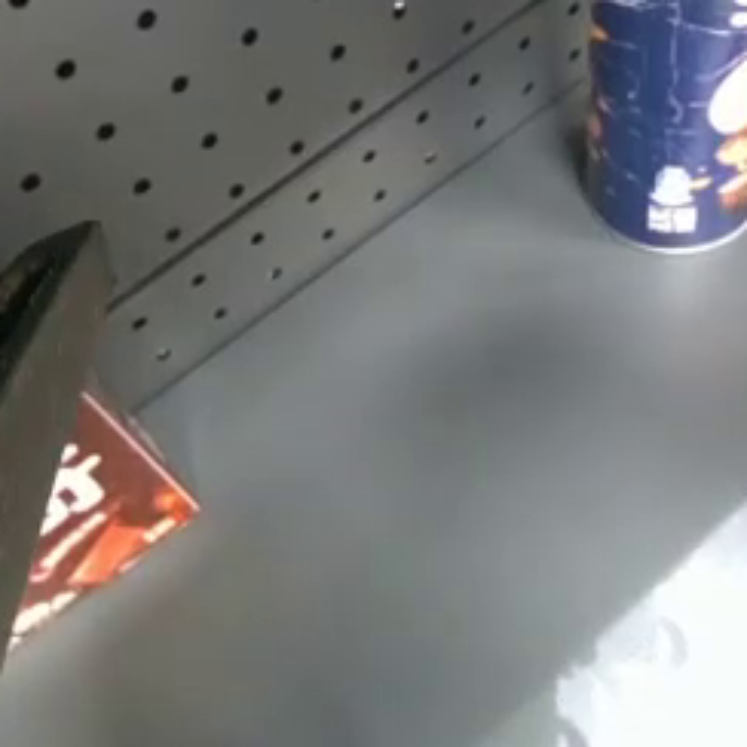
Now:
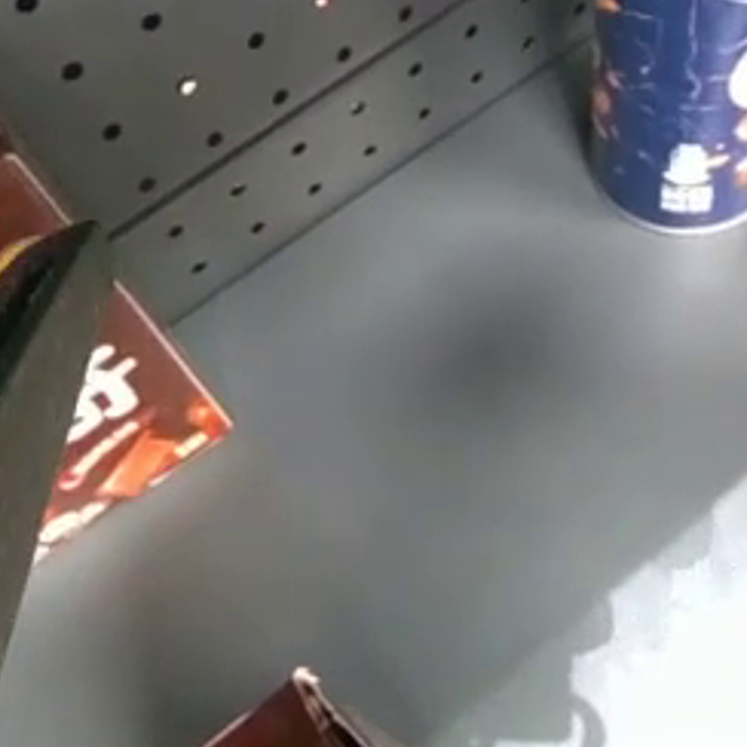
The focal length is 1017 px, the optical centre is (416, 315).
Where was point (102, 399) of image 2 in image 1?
[68, 495]
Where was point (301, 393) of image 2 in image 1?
[266, 473]
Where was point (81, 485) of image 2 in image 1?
[50, 576]
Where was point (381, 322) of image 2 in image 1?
[341, 401]
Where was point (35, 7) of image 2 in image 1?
out of view
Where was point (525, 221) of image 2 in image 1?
[478, 297]
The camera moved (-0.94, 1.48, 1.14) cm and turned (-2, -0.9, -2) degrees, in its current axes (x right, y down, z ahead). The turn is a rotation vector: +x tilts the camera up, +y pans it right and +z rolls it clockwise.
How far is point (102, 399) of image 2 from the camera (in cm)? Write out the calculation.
Match in image 1: (68, 495)
Lens distortion: small
Corrected for the turn = (68, 495) rotated by (2, 0.9, 2) degrees = (82, 446)
Disparity in y = 446 - 399 = 47 px
Pixels from centre = 446 - 315 = 131 px
Depth = (focal length · move down - pixels from centre · move ahead) / disparity = (1017 · 1.48 - 131 · 1.14) / 47 = (1505.16 - 149.34) / 47 = 1355.82 / 47 = 28.8 cm
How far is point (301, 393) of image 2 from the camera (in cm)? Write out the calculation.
Match in image 1: (266, 473)
Lens distortion: small
Corrected for the turn = (266, 473) rotated by (2, 0.9, 2) degrees = (278, 432)
Disparity in y = 432 - 393 = 39 px
Pixels from centre = 432 - 315 = 117 px
Depth = (focal length · move down - pixels from centre · move ahead) / disparity = (1017 · 1.48 - 117 · 1.14) / 39 = (1505.16 - 133.38) / 39 = 1371.78 / 39 = 35.2 cm
